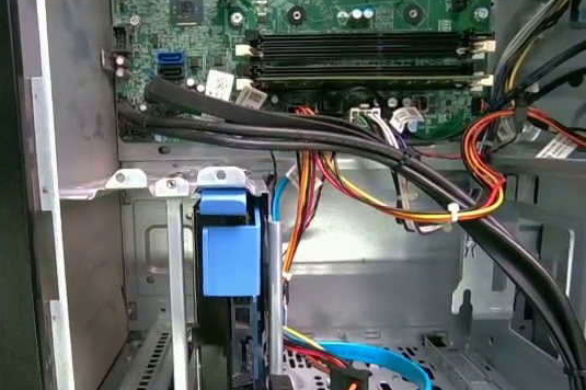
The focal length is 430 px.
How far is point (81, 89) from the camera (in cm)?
23.7
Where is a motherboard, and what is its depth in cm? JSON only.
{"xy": [336, 27], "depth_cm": 27.8}
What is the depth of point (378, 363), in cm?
20.4
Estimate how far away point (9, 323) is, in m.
0.147
